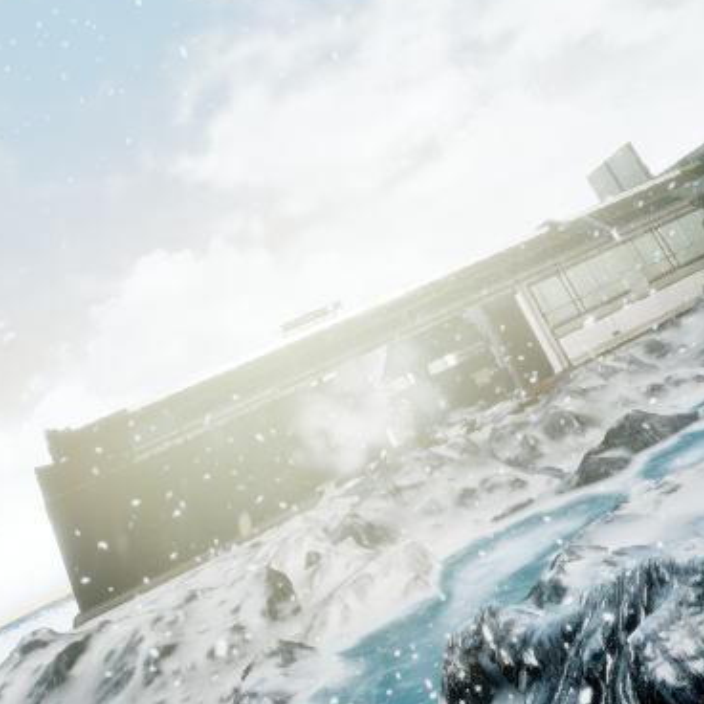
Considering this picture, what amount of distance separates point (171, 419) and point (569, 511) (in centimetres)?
1088

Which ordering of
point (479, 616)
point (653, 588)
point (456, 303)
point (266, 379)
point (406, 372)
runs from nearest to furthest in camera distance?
point (653, 588) → point (479, 616) → point (456, 303) → point (266, 379) → point (406, 372)

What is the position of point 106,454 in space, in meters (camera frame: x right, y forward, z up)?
(-6.61, 16.49, -2.66)

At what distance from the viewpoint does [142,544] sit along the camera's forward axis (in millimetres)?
15577

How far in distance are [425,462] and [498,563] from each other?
3479 mm

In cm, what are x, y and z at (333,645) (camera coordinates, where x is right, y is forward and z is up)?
(-28, 884, -392)

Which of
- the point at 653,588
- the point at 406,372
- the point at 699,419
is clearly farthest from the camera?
the point at 406,372

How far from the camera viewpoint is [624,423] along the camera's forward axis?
37.3 feet

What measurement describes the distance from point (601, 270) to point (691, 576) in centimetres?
1677

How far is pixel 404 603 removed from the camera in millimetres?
9069

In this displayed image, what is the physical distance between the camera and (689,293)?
757 inches

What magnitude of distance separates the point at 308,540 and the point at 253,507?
4878 mm

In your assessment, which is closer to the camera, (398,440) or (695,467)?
(695,467)

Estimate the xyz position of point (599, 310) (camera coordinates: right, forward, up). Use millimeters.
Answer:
(7352, 18651, 1320)

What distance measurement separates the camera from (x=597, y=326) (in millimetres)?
18545

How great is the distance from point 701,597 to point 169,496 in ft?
46.5

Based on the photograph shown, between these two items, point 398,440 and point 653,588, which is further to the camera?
point 398,440

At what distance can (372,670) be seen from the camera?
25.8ft

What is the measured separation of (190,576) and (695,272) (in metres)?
16.9

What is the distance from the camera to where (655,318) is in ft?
62.0

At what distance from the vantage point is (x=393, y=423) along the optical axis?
17.2m

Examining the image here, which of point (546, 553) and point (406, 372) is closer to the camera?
point (546, 553)

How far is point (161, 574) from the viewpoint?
1497 cm
